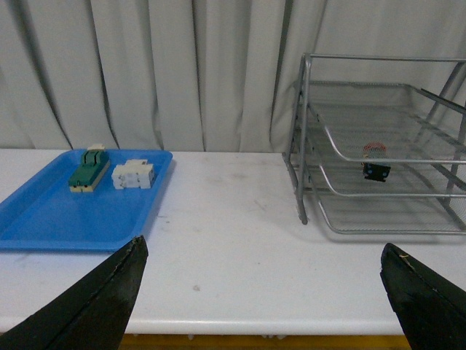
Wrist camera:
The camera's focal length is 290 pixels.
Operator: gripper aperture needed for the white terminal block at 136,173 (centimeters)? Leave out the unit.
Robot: 8.5
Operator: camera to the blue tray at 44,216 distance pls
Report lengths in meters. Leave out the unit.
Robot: 0.531
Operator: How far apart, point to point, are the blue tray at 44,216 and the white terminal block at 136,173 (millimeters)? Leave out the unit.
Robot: 183
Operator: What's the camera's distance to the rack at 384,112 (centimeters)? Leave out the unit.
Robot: 67.0
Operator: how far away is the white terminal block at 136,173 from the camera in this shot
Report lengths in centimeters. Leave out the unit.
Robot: 60.1
